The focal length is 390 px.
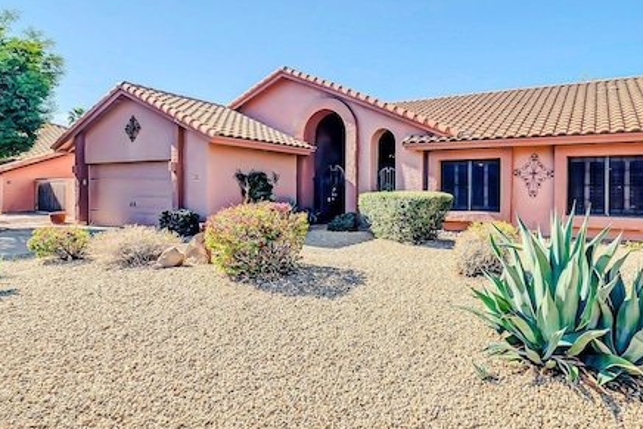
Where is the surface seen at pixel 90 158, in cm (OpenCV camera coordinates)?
(-938, -241, 1775)

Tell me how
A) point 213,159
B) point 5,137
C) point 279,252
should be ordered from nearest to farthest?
point 279,252, point 213,159, point 5,137

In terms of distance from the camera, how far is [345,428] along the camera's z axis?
3.38 m

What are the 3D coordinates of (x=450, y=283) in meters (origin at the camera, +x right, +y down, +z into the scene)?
(2.37, 1.25, 6.92)

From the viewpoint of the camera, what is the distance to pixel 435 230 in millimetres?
11344

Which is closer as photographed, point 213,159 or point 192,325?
point 192,325

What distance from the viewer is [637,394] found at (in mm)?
3366

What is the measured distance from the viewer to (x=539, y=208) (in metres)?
12.1

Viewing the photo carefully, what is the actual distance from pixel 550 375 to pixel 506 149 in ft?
34.0

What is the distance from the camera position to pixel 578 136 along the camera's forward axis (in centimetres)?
1073

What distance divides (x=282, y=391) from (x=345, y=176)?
39.6 ft

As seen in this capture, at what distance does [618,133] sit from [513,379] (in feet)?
32.9

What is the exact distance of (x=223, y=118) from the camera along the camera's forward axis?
16.3 meters

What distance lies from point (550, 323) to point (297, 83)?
1494cm

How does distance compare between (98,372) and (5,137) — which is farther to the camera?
(5,137)

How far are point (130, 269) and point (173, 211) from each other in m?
6.10

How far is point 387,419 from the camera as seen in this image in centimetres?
344

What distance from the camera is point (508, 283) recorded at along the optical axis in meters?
4.34

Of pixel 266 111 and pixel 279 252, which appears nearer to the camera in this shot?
pixel 279 252

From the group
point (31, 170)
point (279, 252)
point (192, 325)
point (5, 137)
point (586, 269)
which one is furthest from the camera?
point (31, 170)

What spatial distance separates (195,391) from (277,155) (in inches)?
510

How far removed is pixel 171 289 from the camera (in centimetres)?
702

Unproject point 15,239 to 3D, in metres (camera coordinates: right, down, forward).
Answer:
(-10.08, 0.76, 14.91)
